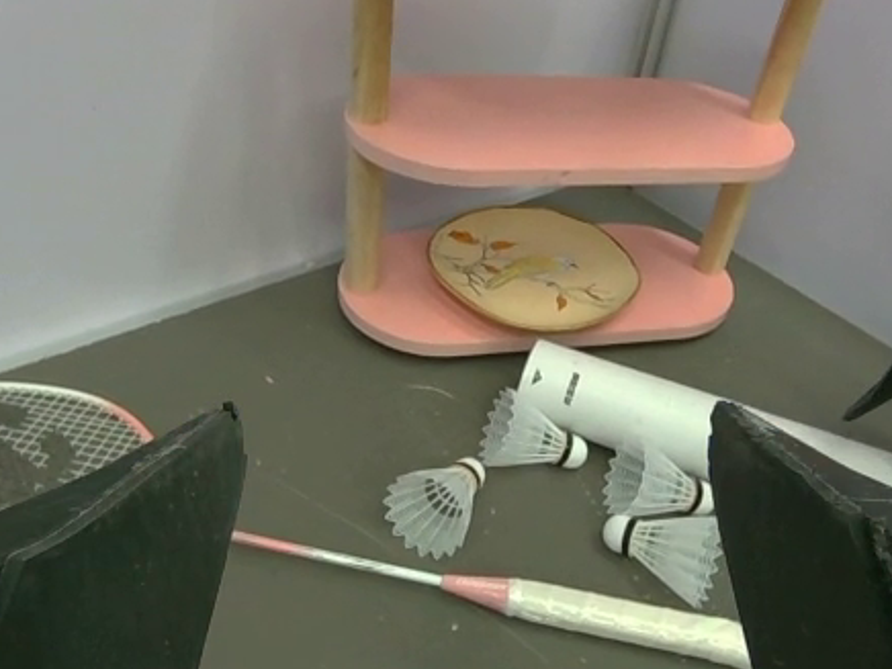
(1) If I put my fingers on the left side of the long white tube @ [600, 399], from the camera's view, are they between the long white tube and the white shuttlecock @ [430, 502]?
Solution: Yes
(2) To help someone find the white shuttlecock, should I tell them to look left of the long white tube in the image?
Solution: Yes
(3) Scanning this photo from bottom to top, which do you reach first, the white shuttlecock or the long white tube?
Solution: The white shuttlecock
(4) For a loop over y counting up from 0 in top-left-origin pixel coordinates, which is reached first, the white shuttlecock or the long white tube?
Solution: The long white tube
